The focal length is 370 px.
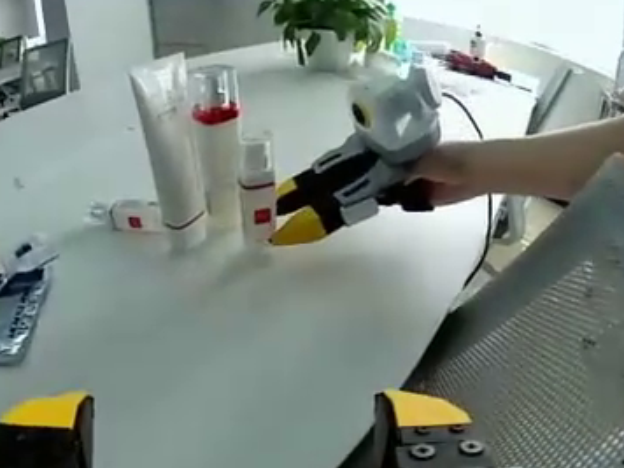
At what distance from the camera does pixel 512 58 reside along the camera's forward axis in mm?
1806

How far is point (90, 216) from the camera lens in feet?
1.252

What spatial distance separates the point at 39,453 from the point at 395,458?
87 millimetres

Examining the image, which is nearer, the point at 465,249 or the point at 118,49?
the point at 465,249

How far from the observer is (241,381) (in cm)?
24.3

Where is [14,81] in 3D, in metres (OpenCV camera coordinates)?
(-1.848, -1.008, 1.649)

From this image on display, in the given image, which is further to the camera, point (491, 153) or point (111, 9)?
point (111, 9)

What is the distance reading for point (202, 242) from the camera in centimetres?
36.2

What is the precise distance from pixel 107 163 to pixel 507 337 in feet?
1.845

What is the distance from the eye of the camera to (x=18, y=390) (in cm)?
20.0

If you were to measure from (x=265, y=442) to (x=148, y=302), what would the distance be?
161 mm

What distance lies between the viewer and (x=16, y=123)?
0.709m

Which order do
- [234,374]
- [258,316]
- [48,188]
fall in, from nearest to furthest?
1. [234,374]
2. [258,316]
3. [48,188]

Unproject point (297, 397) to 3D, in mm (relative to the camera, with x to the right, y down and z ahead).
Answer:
(-7, 112, 237)

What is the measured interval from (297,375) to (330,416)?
0.040m

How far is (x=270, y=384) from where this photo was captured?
24.3cm

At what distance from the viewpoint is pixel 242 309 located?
29.7 cm

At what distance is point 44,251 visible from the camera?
0.330 meters

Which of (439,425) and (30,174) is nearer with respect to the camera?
(439,425)

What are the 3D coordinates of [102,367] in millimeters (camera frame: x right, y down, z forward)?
(-154, 104, 234)

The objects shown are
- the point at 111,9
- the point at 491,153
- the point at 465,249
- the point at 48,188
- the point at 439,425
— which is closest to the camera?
the point at 439,425

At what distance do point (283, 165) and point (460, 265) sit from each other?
0.273 metres

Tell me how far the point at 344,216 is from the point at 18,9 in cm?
499.8
